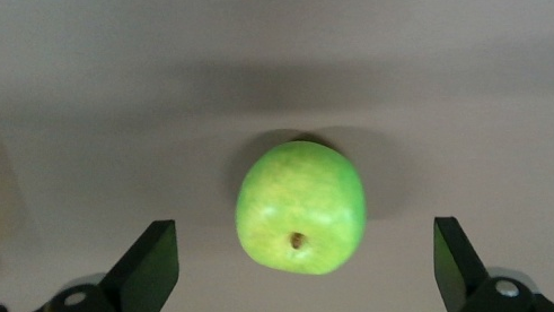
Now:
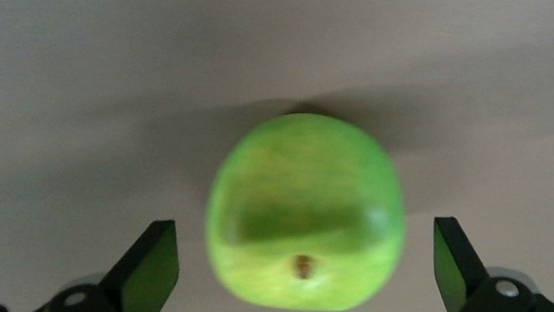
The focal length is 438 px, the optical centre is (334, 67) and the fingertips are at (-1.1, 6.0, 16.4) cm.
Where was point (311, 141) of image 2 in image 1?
[308, 160]
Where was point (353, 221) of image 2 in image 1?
[330, 213]
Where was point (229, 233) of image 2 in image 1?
[250, 213]
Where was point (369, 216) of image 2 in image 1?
[341, 211]
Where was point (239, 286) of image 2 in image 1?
[253, 250]
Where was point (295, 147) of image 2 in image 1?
[297, 163]
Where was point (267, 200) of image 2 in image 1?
[277, 195]
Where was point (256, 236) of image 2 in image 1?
[268, 217]
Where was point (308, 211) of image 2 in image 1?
[302, 204]
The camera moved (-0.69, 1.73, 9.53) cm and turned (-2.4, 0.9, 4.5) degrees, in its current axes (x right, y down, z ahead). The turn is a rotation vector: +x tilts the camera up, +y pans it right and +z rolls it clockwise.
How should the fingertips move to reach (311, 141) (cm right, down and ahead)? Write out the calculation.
Same point in image 1: (308, 160)
Lens distortion: small
With the camera's turn undone = (308, 160) rotated by (2.4, -0.9, -4.5) degrees = (308, 143)
Shift in x = 308 − 311 = -3 px, too small to triangulate
Estimated depth ≈ 17.2 cm
Right of the camera = (x − centre x) × depth / focal length = (311 − 334) × 17.2 / 438 = -0.9 cm
Down from the camera = (y − centre y) × depth / focal length = (141 − 67) × 17.2 / 438 = 2.9 cm
From the fingertips = (right, down, depth) − fingertips = (-0.9, 2.9, 17.2) − (-1.1, 6.0, 16.4) = (0.2, -3.1, 0.8) cm
Between the fingers? no
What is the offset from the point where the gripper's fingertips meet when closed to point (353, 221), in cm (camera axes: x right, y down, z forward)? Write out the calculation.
Same point in image 1: (330, 213)
Lens distortion: small
With the camera's turn undone = (330, 213) rotated by (2.4, -0.9, -4.5) degrees = (334, 193)
Shift in y = 193 − 221 = -28 px
Pixels from centre = 193 − 67 = 126 px
Depth = (focal length × move down − pixels from centre × move ahead) / shift = (438 × 1.73 − 126 × 9.53) / (-28) = (757.74 − 1200.78) / (-28) = -443.04 / (-28) = 15.8 cm
Right of the camera = (x − centre x) × depth / focal length = (353 − 334) × 15.8 / 438 = 0.7 cm
Down from the camera = (y − centre y) × depth / focal length = (221 − 67) × 15.8 / 438 = 5.6 cm
From the fingertips = (right, down, depth) − fingertips = (0.7, 5.6, 15.8) − (-1.1, 6.0, 16.4) = (1.8, -0.4, -0.6) cm
Between the fingers? yes
